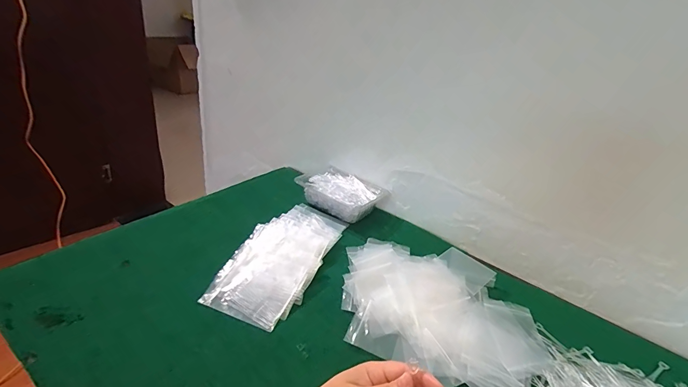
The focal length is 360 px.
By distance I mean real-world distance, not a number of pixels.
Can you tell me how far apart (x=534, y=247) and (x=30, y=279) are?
787 millimetres

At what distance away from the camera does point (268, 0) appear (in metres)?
0.797

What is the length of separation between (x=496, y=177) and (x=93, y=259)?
68.7cm

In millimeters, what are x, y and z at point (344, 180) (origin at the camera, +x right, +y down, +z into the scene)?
(1, -29, 783)

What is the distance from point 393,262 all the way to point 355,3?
0.619 meters

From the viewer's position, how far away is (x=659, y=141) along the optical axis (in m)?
0.530

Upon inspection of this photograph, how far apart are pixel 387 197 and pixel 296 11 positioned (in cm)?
47.5

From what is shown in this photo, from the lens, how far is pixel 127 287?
0.520 m

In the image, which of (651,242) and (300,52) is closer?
(651,242)

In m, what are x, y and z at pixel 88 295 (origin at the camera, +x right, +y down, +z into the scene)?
(-0.355, 0.143, 0.499)

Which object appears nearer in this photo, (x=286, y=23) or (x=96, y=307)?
(x=96, y=307)

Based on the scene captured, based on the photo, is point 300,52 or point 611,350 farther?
point 300,52

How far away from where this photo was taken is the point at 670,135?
52.1 cm

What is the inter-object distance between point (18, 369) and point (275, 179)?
102.6 cm

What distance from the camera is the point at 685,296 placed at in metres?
0.514

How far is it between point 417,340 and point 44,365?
1.485ft

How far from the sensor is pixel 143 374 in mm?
416

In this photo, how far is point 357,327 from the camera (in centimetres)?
49.8

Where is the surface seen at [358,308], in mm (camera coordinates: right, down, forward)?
(21, 169, 528)

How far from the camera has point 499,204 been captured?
2.156 ft

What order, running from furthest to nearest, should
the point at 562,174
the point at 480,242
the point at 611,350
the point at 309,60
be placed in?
the point at 309,60 → the point at 480,242 → the point at 562,174 → the point at 611,350

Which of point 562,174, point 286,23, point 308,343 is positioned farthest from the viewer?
point 286,23

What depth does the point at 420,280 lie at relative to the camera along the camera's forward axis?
1.877ft
